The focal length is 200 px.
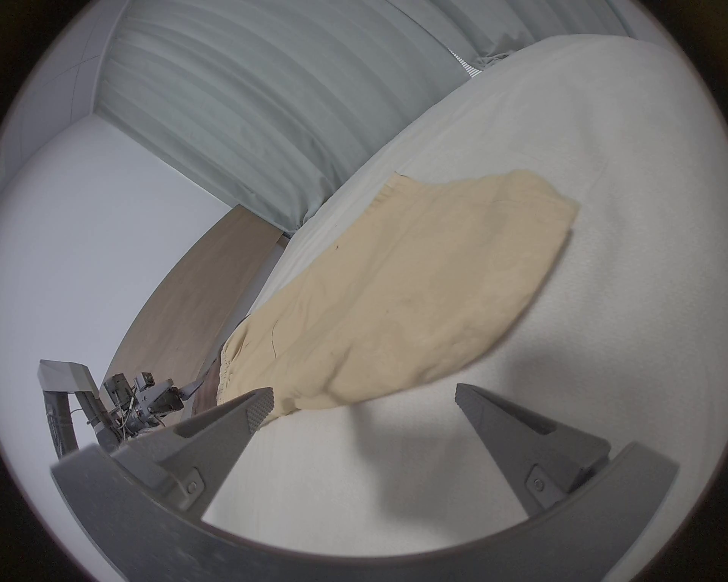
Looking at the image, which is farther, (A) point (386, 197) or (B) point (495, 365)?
(A) point (386, 197)

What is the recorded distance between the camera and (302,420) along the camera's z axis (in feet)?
0.50

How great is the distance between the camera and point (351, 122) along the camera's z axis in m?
0.79

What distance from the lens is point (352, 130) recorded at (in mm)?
829

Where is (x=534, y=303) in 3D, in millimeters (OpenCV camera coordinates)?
(75, 5, 68)

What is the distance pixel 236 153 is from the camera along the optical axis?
91.2 centimetres

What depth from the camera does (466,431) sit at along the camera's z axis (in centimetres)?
6.4

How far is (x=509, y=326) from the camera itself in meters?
0.07

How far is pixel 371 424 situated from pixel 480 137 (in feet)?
1.01

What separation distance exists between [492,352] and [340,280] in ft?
0.52

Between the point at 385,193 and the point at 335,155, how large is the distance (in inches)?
37.01

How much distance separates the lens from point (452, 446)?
6.4cm

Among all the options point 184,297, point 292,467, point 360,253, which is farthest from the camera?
point 184,297

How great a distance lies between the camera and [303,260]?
52.7cm

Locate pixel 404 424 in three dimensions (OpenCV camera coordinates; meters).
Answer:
(0.021, 0.067, 0.087)

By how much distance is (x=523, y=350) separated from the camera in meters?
0.06

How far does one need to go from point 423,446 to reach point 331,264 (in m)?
0.22

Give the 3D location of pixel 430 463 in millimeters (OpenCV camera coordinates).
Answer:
(29, 75, 66)

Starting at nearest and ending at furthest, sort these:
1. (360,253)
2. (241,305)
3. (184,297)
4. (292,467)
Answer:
(292,467) → (360,253) → (184,297) → (241,305)

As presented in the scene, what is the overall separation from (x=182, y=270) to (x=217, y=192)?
0.65 metres

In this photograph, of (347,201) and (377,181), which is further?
(347,201)

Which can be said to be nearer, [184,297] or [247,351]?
[247,351]

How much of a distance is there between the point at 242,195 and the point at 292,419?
1.46 m
